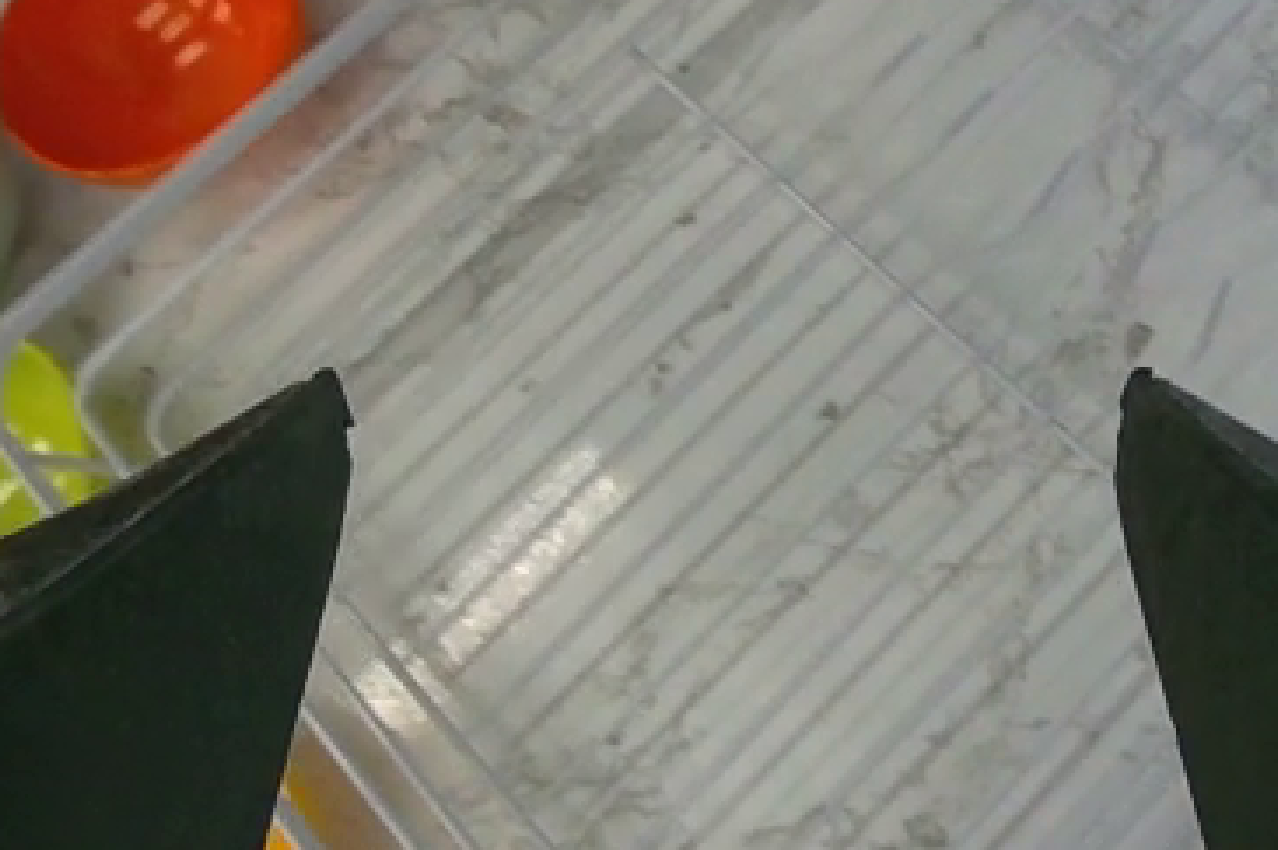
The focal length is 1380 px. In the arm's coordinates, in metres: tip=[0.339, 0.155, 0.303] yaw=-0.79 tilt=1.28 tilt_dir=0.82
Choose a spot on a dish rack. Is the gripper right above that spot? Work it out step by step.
Dish rack: at (733, 229)
Going straight down, the gripper lands at: (860, 682)
Error right in the picture ≈ -0.037 m
Error up in the picture ≈ 0.150 m
Picture right, in the arm's axes = (cos(yaw), sin(yaw)) = (cos(-0.79), sin(-0.79)) = (0.704, -0.710)
Picture up, in the arm's axes = (-sin(yaw), cos(yaw)) = (0.710, 0.704)
Move = error right · picture right + error up · picture up = -0.037 · (0.704, -0.710) + 0.150 · (0.710, 0.704) = (0.080, 0.132) m
Target = tip + move = (0.339, 0.155) + (0.080, 0.132) = (0.419, 0.287) m
Length of the move = √(0.080² + 0.132²) = 0.154 m
Lined up (within 0.02 m)? 0.154 ≥ 0.02, so no
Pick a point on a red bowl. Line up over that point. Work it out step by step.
Red bowl: at (159, 15)
Going straight down, the gripper lands at: (860, 682)
Error right in the picture ≈ -0.246 m
Error up in the picture ≈ 0.233 m
Picture right, in the arm's axes = (cos(yaw), sin(yaw)) = (cos(-0.79), sin(-0.79)) = (0.704, -0.710)
Picture up, in the arm's axes = (-sin(yaw), cos(yaw)) = (0.710, 0.704)
Move = error right · picture right + error up · picture up = -0.246 · (0.704, -0.710) + 0.233 · (0.710, 0.704) = (-0.008, 0.339) m
Target = tip + move = (0.339, 0.155) + (-0.008, 0.339) = (0.331, 0.494) m
Length of the move = √((-0.008)² + 0.339²) = 0.339 m
Already lined up (within 0.02 m)? 0.339 ≥ 0.02, so no
